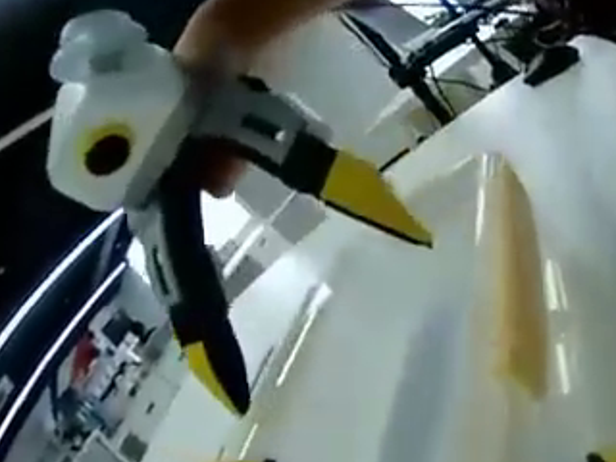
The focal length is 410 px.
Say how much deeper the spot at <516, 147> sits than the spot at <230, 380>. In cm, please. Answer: 17.8
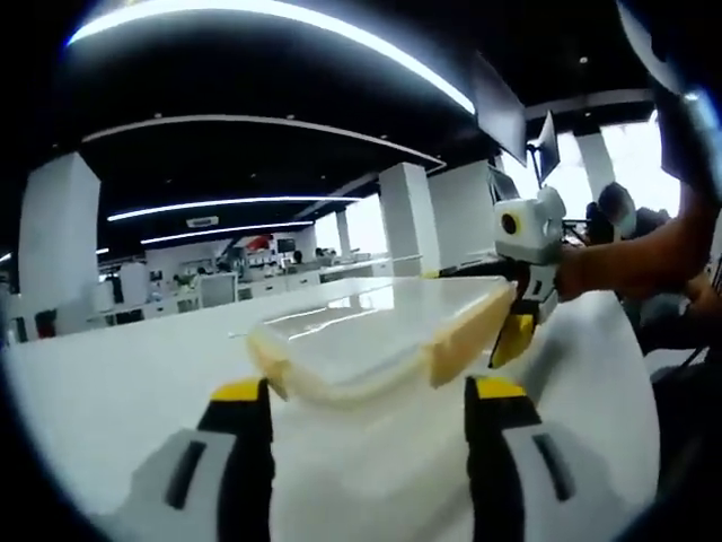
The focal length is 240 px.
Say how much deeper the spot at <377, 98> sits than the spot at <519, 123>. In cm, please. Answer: 171.0
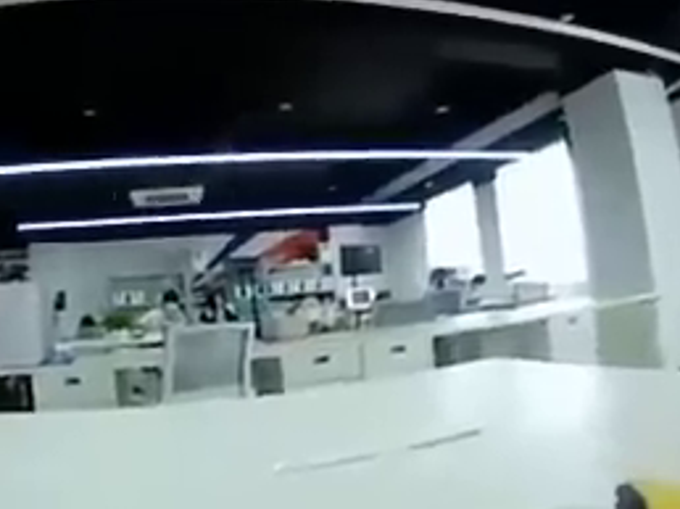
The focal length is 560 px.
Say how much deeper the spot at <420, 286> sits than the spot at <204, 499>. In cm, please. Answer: 533.0
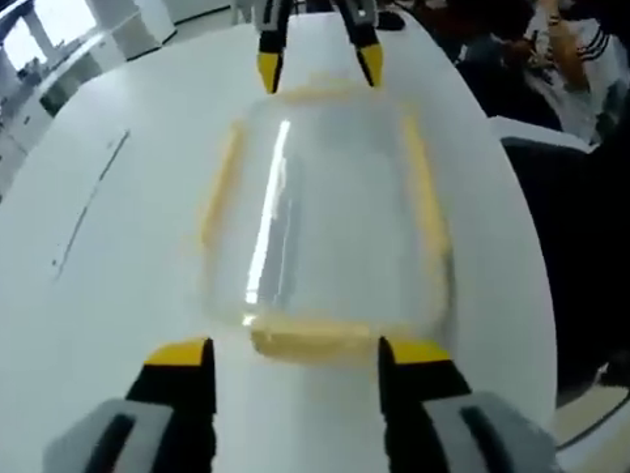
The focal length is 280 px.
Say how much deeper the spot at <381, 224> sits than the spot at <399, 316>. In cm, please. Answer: 3.3
